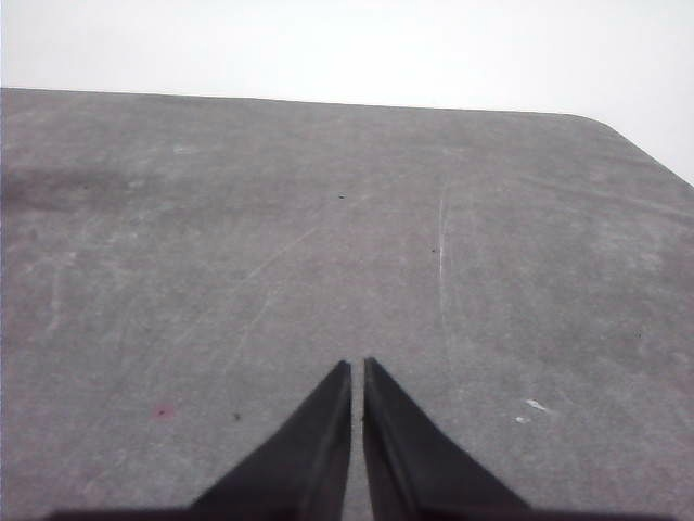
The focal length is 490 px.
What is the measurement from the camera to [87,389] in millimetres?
254

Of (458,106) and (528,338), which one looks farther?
(458,106)

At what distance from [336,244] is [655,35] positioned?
56.2 centimetres

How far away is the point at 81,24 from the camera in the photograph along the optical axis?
629 millimetres

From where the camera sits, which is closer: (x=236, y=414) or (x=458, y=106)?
(x=236, y=414)

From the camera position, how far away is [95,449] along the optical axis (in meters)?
0.225

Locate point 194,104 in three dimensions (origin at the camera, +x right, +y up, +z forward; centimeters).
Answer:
(-21.4, 20.4, 65.0)

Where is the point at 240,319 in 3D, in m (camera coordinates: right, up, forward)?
(-0.072, -0.038, 0.305)

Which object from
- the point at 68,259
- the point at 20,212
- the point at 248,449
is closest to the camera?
the point at 248,449

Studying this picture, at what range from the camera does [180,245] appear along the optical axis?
1.211ft

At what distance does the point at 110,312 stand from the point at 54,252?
8.8 centimetres

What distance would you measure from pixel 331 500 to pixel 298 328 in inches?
8.56

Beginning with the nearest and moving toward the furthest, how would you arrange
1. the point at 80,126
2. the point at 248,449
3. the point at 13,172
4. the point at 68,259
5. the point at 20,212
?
1. the point at 248,449
2. the point at 68,259
3. the point at 20,212
4. the point at 13,172
5. the point at 80,126

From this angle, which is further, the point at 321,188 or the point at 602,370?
the point at 321,188

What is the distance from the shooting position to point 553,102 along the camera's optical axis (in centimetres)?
69.9

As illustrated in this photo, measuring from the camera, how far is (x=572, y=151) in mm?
594

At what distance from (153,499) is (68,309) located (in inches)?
5.87

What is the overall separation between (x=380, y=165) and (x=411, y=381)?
29.9cm

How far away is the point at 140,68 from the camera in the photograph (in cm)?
66.0

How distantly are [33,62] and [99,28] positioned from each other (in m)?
0.105

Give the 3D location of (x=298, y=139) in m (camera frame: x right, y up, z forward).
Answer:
(-0.067, 0.139, 0.570)

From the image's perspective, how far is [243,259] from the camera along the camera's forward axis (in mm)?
359

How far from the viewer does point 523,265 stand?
0.378 m
